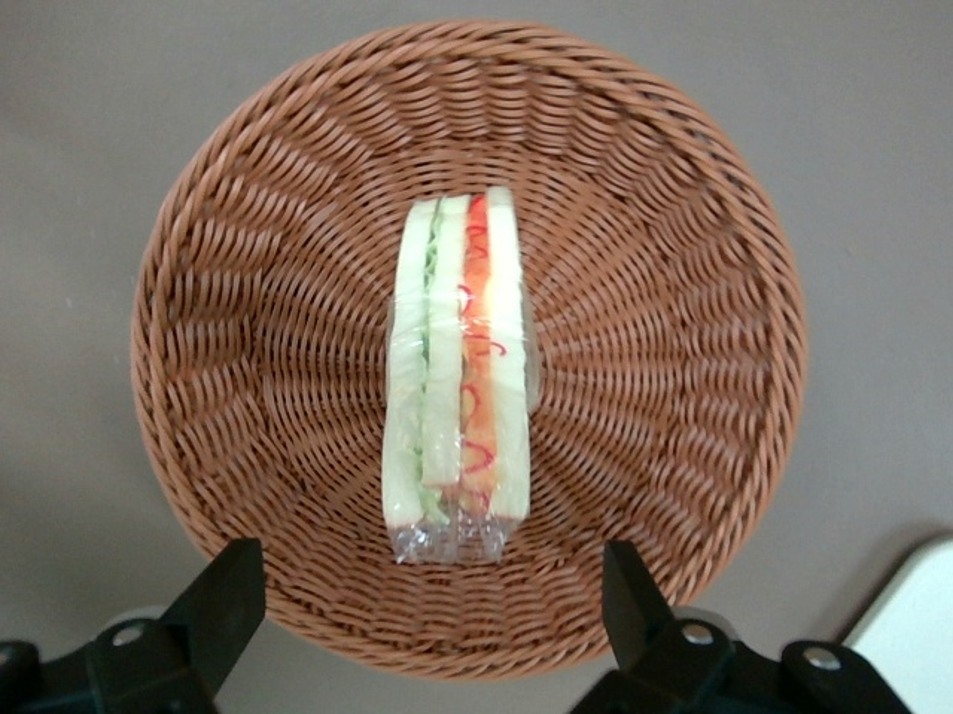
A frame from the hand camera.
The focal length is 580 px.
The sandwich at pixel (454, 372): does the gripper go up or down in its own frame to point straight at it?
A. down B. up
B. up
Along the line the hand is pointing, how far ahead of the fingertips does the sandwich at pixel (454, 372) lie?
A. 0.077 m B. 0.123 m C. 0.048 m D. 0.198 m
C. 0.048 m
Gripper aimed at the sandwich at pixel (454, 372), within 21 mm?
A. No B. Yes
A. No
